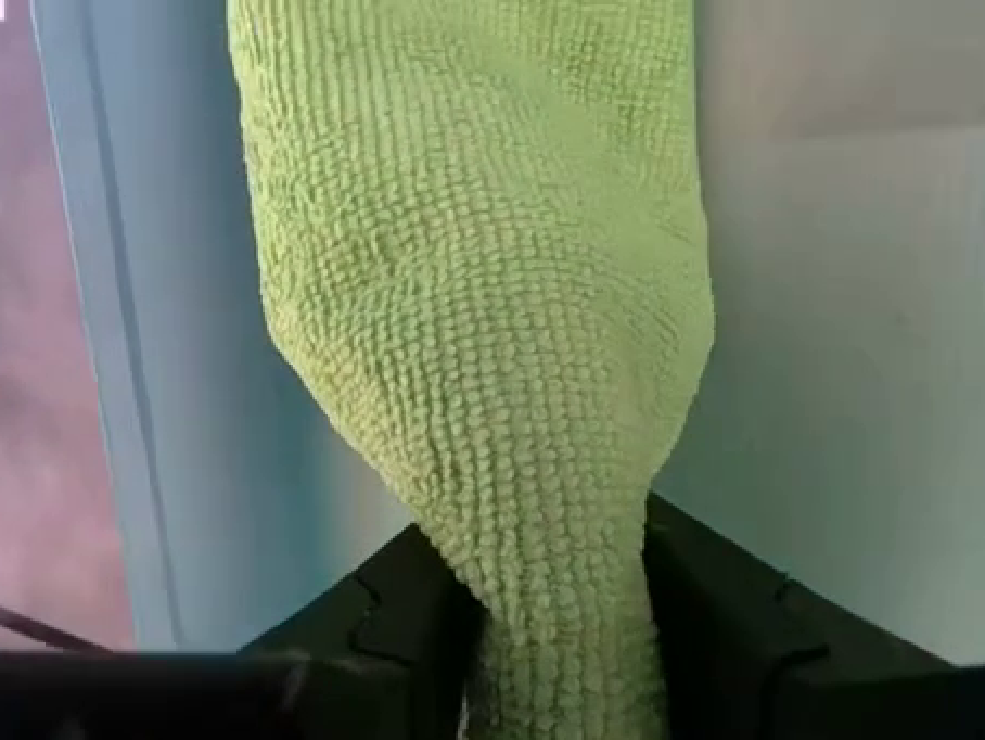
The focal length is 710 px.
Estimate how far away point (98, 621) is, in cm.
188.2
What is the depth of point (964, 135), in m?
0.111
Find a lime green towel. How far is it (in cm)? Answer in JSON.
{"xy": [471, 126], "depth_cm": 10.0}
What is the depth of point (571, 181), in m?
0.101
